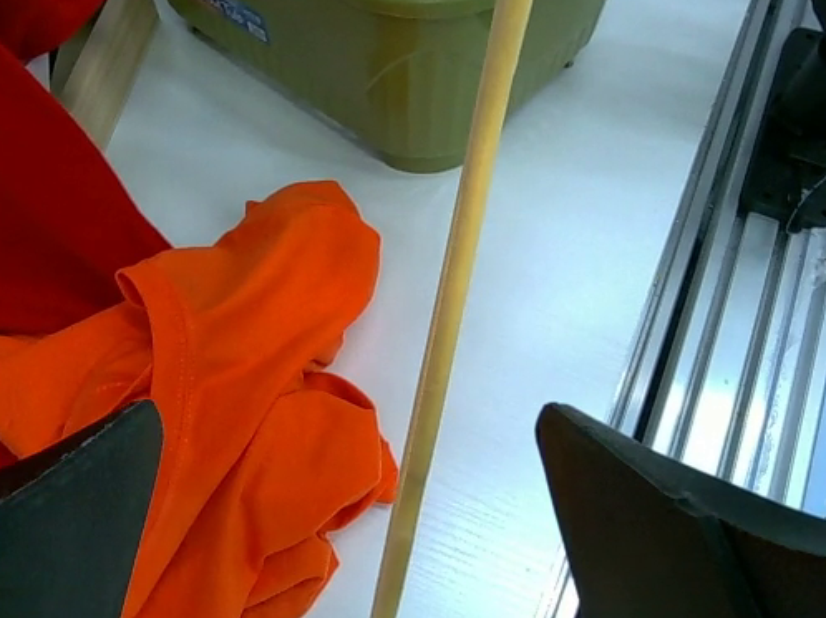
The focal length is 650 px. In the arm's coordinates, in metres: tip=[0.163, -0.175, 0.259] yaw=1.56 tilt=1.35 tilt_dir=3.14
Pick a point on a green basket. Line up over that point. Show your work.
Green basket: pixel (365, 25)
Where the gripper would land: (384, 577)
Error right in the picture ~ -0.003 m
Error up in the picture ~ 0.285 m
Picture right, in the arm's axes = (cos(yaw), sin(yaw)) = (cos(1.56), sin(1.56)) = (0.011, 1.000)
Picture up, in the arm's axes = (-sin(yaw), cos(yaw)) = (-1.000, 0.011)
Move = error right * picture right + error up * picture up = -0.003 * (0.011, 1.000) + 0.285 * (-1.000, 0.011) = (-0.285, 0.000) m
New position = tip + move = (0.163, -0.175) + (-0.285, 0.000) = (-0.122, -0.175) m
Distance to move = sqrt((-0.285)**2 + 0.000**2) = 0.285 m
Lined up before the move (within 0.02 m)? 0.285 >= 0.02, so no
